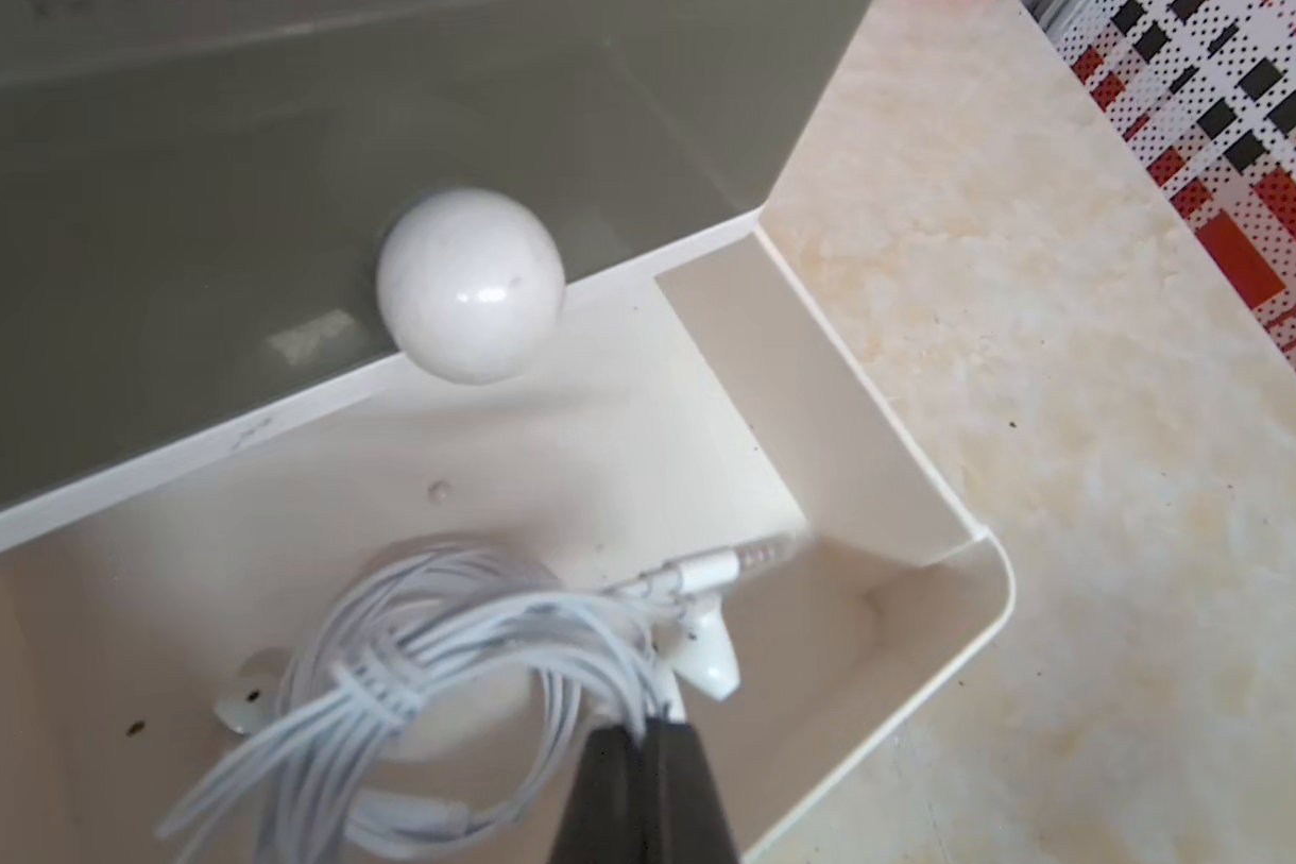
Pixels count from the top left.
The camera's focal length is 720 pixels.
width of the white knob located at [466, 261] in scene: 1.1 in.
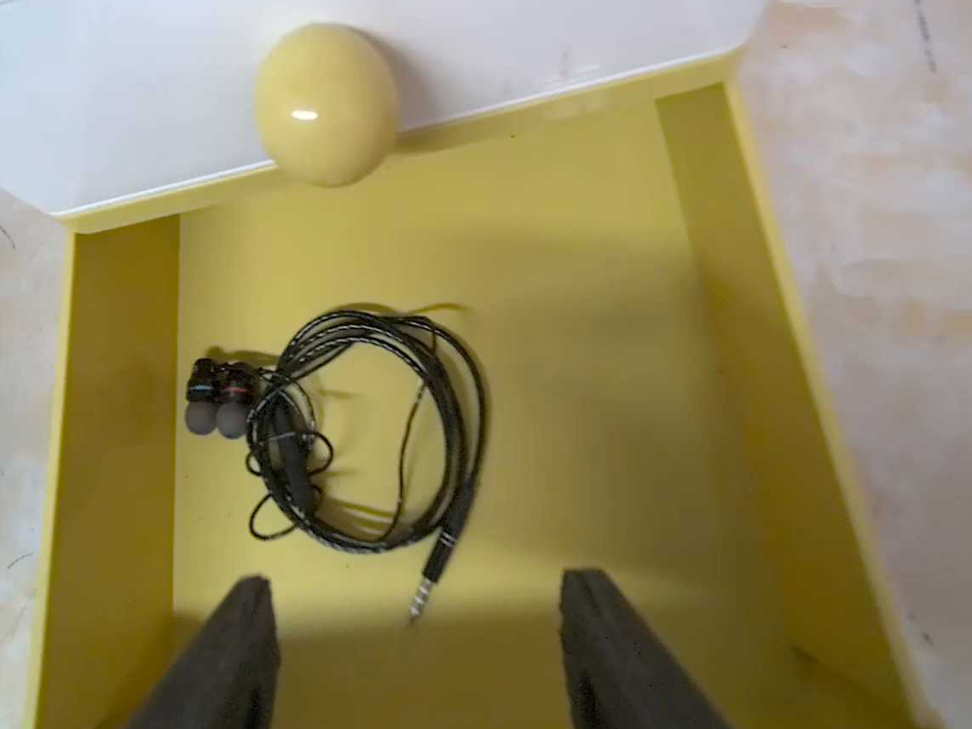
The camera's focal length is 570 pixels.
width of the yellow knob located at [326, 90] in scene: 1.1 in.
